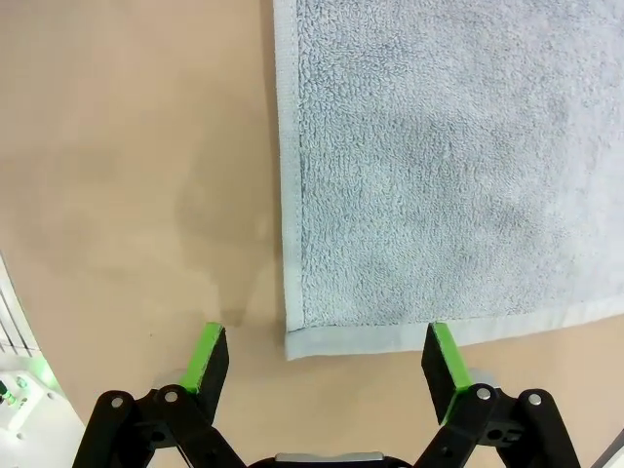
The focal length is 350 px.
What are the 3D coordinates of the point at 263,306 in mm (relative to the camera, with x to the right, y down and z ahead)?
(-22, 28, 152)

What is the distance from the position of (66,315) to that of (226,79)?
140 millimetres

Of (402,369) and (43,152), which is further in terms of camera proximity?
(402,369)

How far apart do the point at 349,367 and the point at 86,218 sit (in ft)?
0.467

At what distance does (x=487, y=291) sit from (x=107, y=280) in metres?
0.179

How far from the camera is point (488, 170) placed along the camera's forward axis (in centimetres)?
13.2

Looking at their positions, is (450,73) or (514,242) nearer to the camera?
(450,73)

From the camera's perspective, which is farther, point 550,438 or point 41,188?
point 41,188

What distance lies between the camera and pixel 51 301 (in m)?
0.144

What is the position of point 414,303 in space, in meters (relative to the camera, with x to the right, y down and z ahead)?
(0.046, 0.028, 0.156)

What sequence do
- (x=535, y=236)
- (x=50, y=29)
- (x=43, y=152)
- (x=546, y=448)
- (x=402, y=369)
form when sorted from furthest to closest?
1. (x=402, y=369)
2. (x=535, y=236)
3. (x=43, y=152)
4. (x=50, y=29)
5. (x=546, y=448)

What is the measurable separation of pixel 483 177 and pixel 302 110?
0.256ft

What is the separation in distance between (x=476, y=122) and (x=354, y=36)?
0.058 m

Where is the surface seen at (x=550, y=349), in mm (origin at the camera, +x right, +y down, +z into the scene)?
(151, 69, 183)

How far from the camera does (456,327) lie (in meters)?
0.165

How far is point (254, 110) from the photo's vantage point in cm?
11.8

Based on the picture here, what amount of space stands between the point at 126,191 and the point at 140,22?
6.6 centimetres

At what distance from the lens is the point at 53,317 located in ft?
0.486

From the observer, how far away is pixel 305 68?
113mm

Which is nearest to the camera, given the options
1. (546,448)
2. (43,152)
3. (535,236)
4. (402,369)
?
(546,448)

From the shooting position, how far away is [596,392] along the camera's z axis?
220 millimetres

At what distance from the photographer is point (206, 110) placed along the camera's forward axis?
0.383ft

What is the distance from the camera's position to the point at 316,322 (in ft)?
0.514
